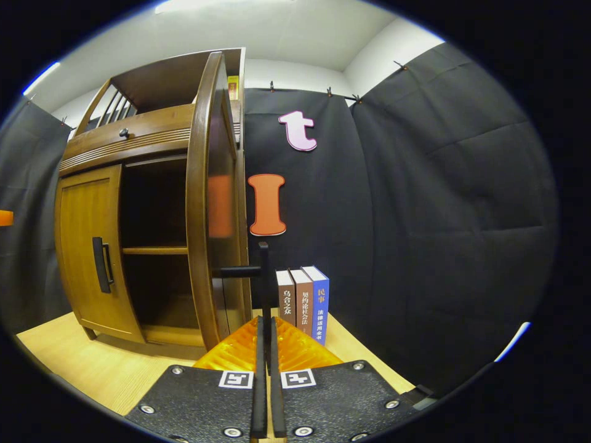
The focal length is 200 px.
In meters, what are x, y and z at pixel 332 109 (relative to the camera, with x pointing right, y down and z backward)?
(0.279, -0.834, -1.102)

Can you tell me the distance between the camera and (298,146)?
3.354ft

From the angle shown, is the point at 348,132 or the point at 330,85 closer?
the point at 348,132

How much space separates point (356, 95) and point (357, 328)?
5.927 feet

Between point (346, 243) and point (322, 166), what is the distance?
486mm

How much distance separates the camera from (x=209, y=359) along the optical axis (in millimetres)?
69

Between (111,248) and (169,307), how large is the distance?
36.3 cm

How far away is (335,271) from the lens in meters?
1.026

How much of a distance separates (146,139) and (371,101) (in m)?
1.252

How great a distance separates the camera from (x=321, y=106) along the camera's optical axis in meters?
1.092

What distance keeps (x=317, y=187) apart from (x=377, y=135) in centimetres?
53.4

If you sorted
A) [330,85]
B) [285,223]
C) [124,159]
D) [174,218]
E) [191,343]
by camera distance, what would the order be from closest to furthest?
[124,159] → [191,343] → [174,218] → [285,223] → [330,85]

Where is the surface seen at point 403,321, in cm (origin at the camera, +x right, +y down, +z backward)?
(55.4, 53.0, -74.2)

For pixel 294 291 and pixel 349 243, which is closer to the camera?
pixel 294 291

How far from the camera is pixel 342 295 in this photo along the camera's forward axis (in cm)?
102.4

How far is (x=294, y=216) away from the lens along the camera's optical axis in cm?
100.0

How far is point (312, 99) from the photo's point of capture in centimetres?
108.9

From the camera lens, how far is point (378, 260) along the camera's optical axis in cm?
101.8

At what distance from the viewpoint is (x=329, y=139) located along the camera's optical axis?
106.7 cm

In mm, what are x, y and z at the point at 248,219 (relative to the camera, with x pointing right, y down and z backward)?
(-230, -9, -948)

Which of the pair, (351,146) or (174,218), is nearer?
(174,218)

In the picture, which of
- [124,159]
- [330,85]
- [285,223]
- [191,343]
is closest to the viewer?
[124,159]

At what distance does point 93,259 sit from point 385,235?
3.941ft
